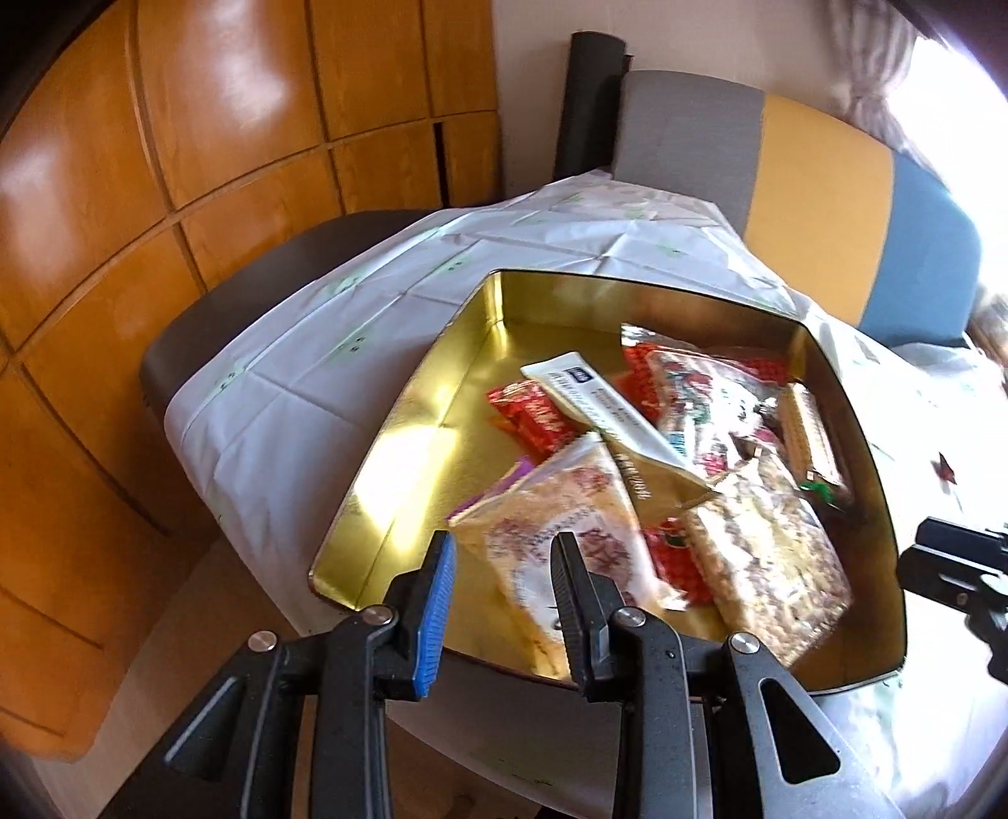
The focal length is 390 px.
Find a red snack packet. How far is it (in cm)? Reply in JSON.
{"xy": [533, 416], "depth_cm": 23.1}
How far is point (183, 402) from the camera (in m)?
0.30
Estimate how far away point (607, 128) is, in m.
0.78
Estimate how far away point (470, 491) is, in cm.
22.0
